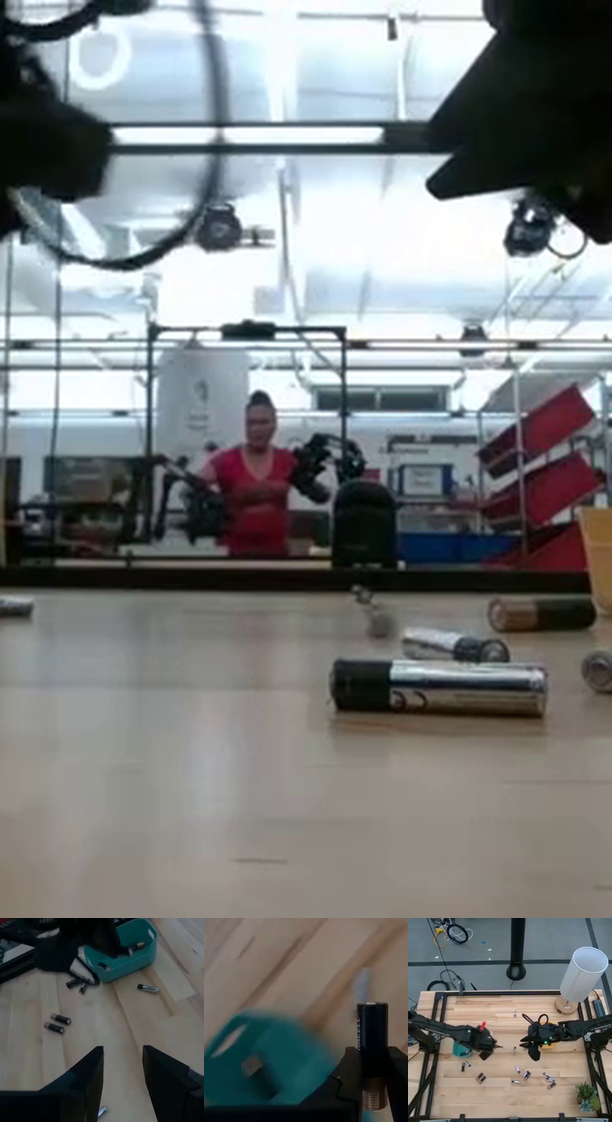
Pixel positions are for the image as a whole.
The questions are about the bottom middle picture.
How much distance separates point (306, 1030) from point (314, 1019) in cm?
1.4

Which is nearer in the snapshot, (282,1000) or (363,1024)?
(363,1024)

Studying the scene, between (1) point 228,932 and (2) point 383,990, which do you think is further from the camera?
(1) point 228,932

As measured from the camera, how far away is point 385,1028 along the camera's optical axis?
9.1 centimetres

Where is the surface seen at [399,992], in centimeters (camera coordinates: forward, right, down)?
(19.1, 8.5, -2.6)

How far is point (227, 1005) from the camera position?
26.6 cm

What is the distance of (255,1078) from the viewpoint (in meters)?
0.25

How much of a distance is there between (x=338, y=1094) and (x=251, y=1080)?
203 millimetres

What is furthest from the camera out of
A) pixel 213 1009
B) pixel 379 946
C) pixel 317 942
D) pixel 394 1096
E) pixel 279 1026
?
pixel 213 1009

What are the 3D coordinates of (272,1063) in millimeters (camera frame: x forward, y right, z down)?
(249, -34, 46)

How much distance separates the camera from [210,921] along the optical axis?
0.26 metres

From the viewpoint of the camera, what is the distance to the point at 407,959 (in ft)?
0.61

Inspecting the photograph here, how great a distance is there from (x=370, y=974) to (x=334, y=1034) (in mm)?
68

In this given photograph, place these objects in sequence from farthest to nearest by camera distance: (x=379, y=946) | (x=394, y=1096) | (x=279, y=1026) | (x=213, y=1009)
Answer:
(x=213, y=1009)
(x=279, y=1026)
(x=379, y=946)
(x=394, y=1096)

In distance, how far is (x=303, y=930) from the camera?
22.1cm

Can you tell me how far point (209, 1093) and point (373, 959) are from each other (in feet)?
0.63

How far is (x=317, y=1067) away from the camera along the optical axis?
230mm

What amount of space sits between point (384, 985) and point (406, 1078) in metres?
0.14

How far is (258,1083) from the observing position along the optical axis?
0.816ft

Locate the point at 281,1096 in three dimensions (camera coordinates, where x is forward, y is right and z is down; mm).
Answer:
(246, -24, 80)

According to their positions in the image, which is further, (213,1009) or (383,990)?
(213,1009)

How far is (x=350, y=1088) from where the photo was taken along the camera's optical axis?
6.4cm

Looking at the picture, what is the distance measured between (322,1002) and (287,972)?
4.8 cm
